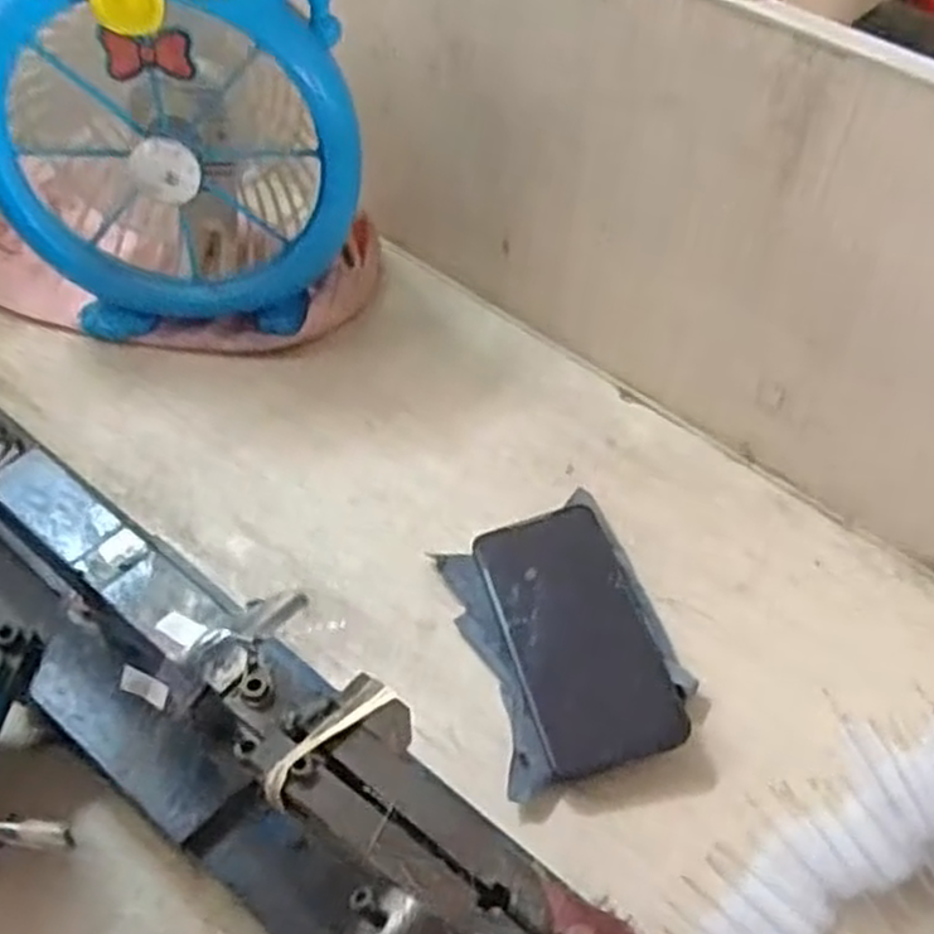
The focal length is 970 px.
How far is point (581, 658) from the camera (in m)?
0.543
